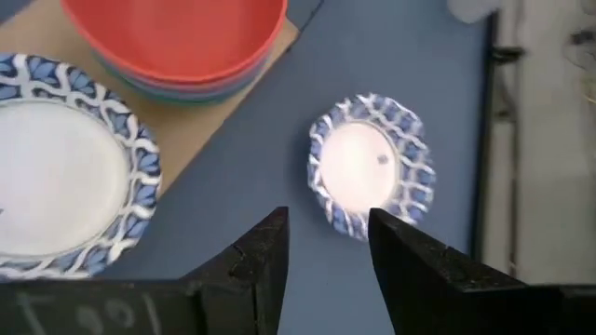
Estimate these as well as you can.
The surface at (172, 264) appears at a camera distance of 0.34 m.
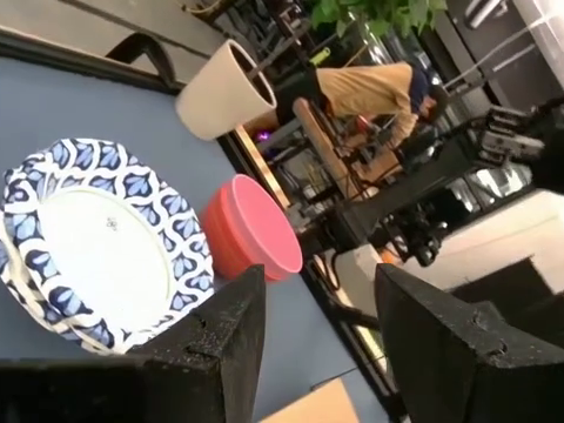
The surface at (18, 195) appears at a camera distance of 0.23 m.
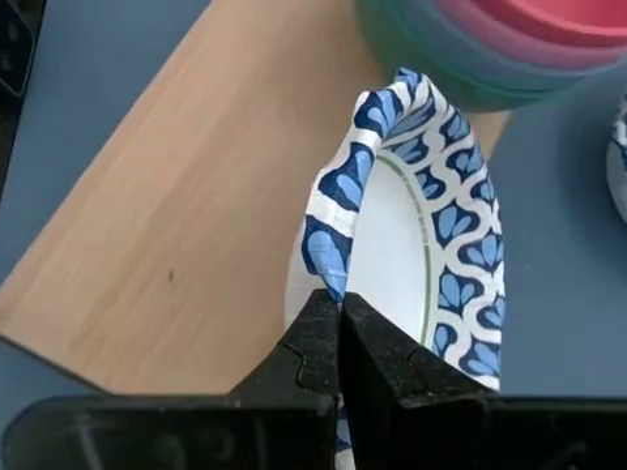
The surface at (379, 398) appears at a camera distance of 0.07 m.
